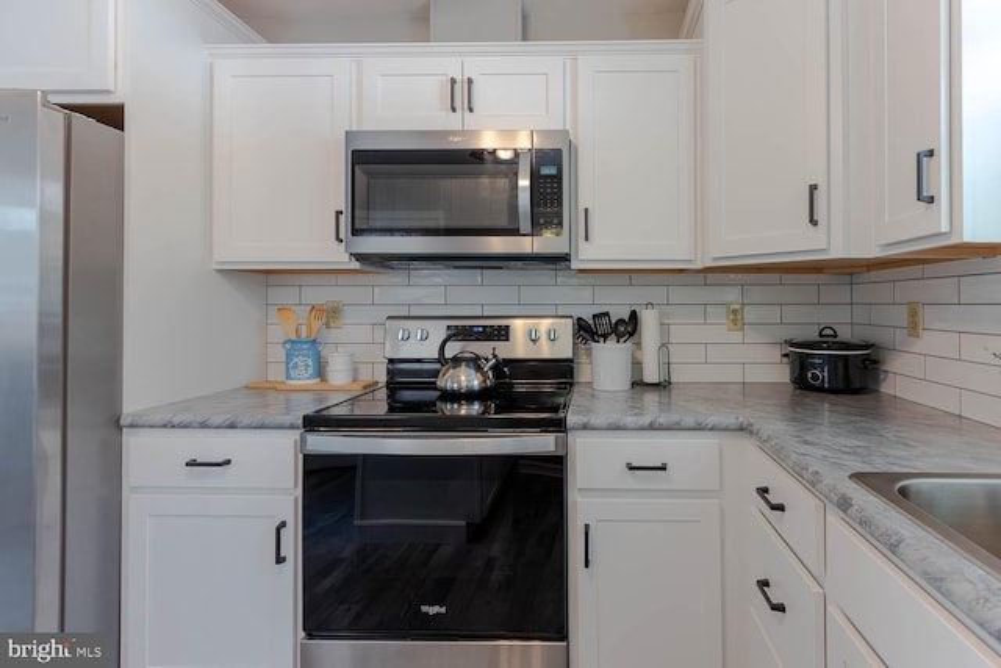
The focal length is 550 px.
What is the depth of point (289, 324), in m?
2.19
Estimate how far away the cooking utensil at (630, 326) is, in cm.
213.9
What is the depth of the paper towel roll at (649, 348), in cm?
211.1
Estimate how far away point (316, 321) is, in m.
2.22
